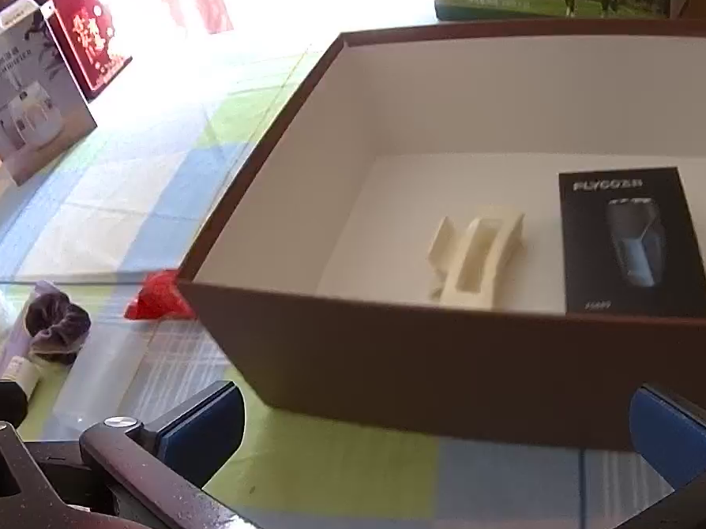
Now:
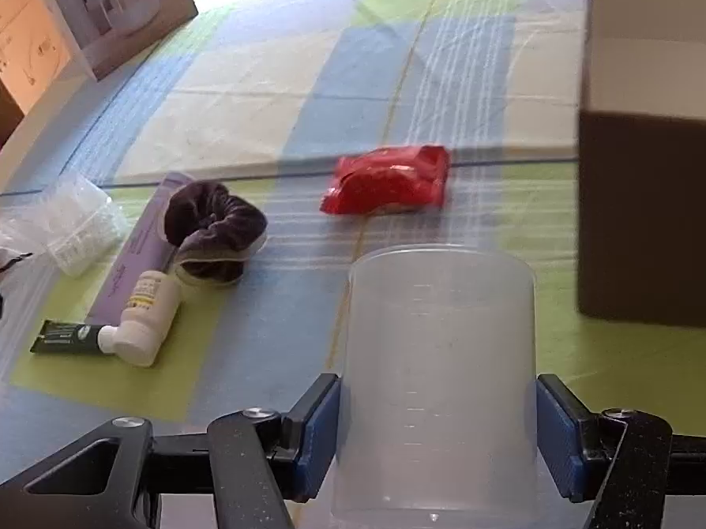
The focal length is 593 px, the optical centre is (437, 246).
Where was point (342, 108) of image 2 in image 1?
[167, 227]
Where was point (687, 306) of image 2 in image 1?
[329, 407]
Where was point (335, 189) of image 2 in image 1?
[134, 301]
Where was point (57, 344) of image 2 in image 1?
out of view
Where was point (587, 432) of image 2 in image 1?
on the gripper
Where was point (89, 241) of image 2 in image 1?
out of view
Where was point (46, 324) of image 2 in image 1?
out of view
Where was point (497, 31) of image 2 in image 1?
hidden
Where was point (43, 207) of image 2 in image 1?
out of view
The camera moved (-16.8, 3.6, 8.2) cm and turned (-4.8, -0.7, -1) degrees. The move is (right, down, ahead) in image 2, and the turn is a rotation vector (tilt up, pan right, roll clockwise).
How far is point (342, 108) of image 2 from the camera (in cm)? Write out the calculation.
Same point in image 1: (167, 227)
Lens distortion: too large to triangulate
Depth ≈ 41.1 cm
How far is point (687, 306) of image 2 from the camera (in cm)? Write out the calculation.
Same point in image 1: (329, 407)
Lens distortion: too large to triangulate
Depth ≈ 24.4 cm
